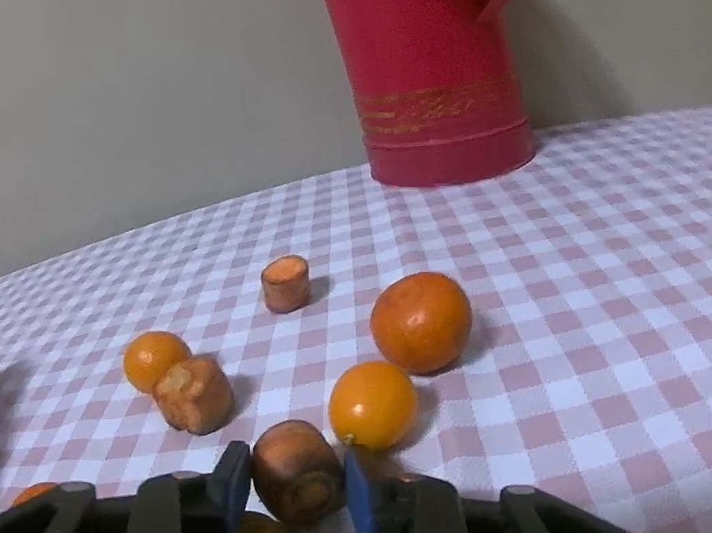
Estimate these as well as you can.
camera to the carrot chunk distance pls
Report lengths in centimetres. No need to be exact. Don't use digits.
=> thirteen centimetres
6 centimetres: is the carrot chunk wider than that?
=> no
